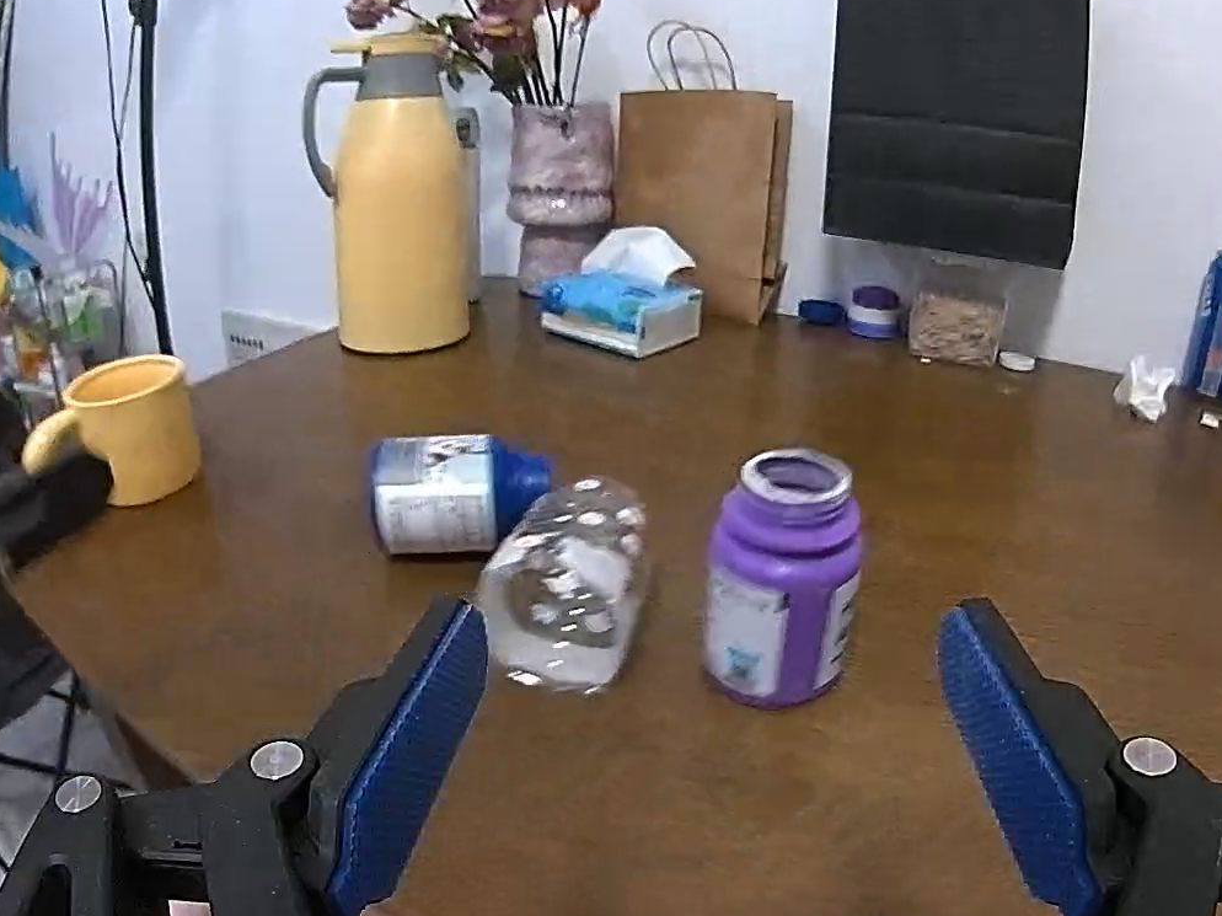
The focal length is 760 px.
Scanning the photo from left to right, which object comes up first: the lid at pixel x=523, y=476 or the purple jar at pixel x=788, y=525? The lid.
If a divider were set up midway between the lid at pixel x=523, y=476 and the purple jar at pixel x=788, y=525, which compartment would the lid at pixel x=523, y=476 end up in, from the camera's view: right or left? Left.
